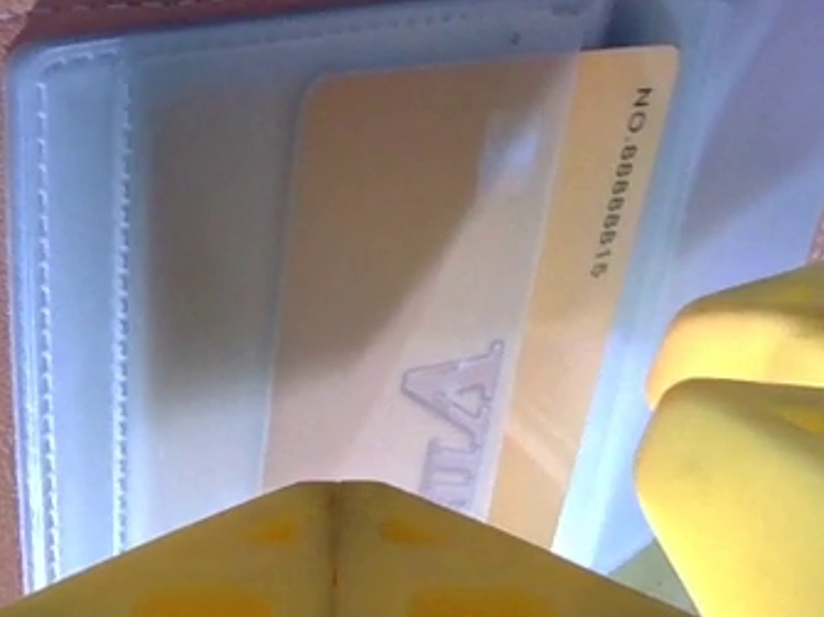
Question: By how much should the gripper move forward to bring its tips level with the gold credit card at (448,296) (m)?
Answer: 0.02 metres

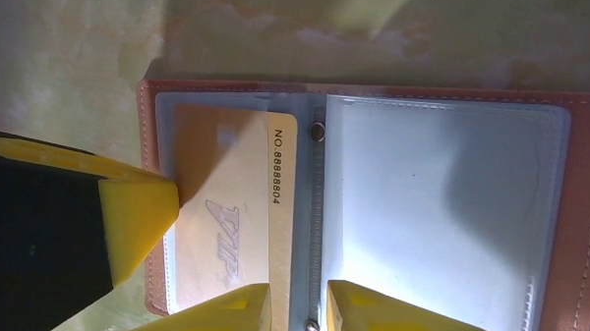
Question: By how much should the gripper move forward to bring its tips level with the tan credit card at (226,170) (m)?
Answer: 0.05 metres

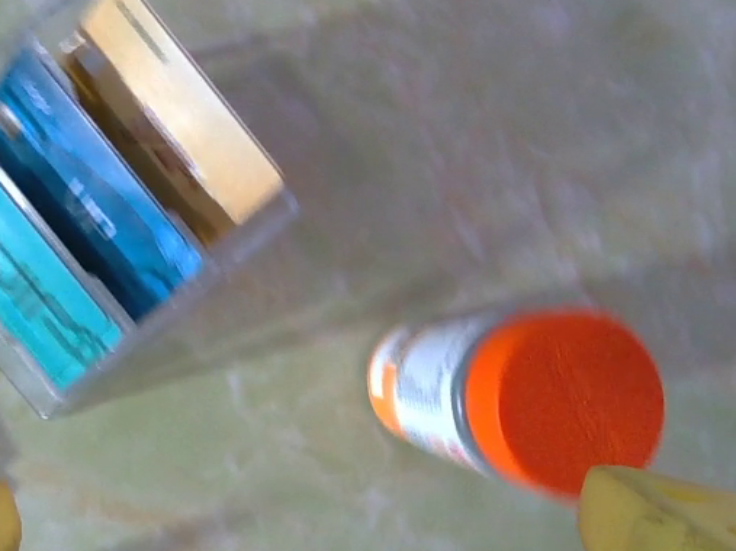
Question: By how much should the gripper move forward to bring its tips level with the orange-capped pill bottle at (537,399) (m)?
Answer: 0.05 metres

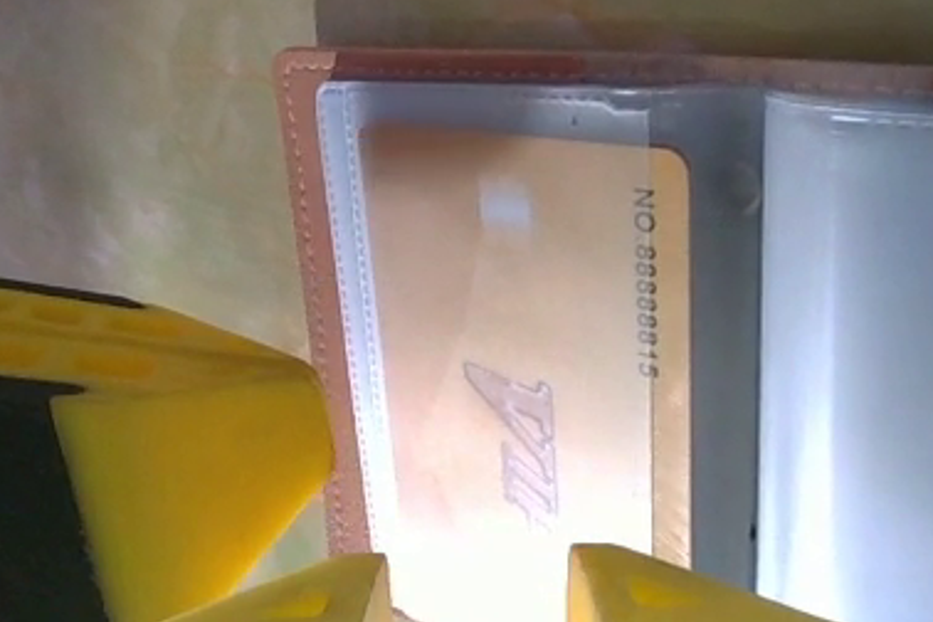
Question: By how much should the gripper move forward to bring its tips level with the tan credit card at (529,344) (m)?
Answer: 0.04 metres

